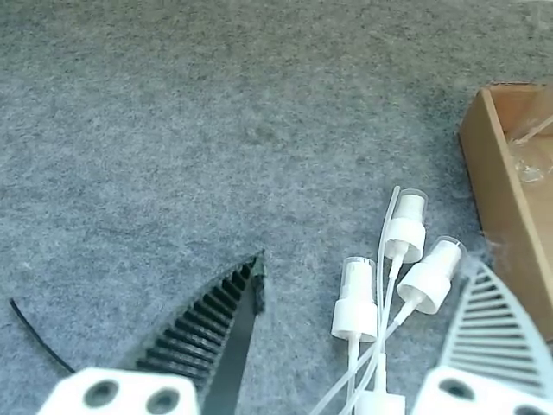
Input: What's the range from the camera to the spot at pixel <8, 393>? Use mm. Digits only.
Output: 191
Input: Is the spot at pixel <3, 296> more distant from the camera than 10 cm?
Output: yes
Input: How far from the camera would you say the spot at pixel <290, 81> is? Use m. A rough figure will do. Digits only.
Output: 0.30
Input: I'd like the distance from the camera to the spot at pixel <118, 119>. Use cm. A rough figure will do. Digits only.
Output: 28
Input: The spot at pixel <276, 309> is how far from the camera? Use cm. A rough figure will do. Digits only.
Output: 21
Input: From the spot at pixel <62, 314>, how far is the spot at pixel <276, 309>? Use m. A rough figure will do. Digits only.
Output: 0.11
